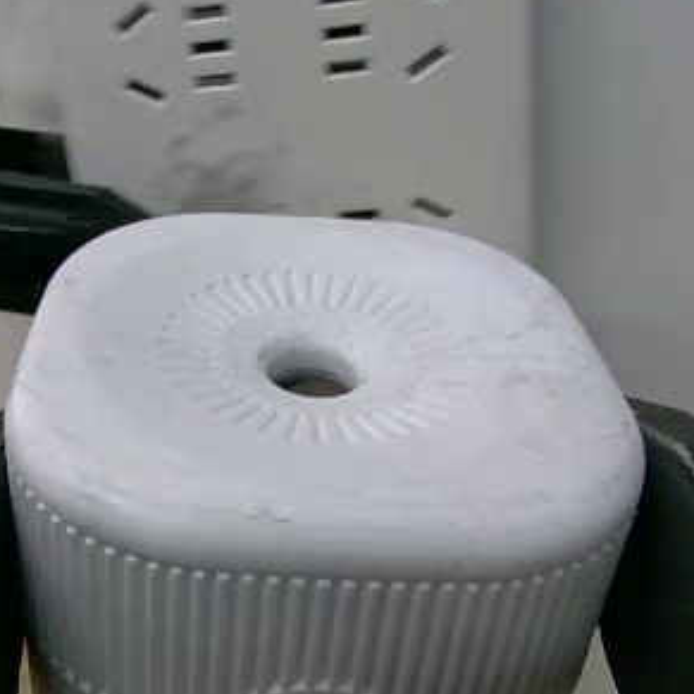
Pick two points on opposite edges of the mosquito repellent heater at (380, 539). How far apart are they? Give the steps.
Actual size ≈ 4.9 cm
Endpoints: (15, 522), (620, 551)
Size in pixels = √((620 - 15)² + (551 - 522)²) = 606 px
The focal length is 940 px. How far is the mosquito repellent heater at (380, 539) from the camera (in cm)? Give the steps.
Distance from the camera = focal length · actual size / size in pixels = 940 · 4.9 / 606 = 7.6 cm
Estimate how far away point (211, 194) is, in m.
0.189
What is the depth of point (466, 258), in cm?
10.7
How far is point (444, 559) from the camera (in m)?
0.068
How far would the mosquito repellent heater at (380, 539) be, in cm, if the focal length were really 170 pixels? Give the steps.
Distance from the camera = focal length · actual size / size in pixels = 170 · 4.9 / 606 = 1.4 cm
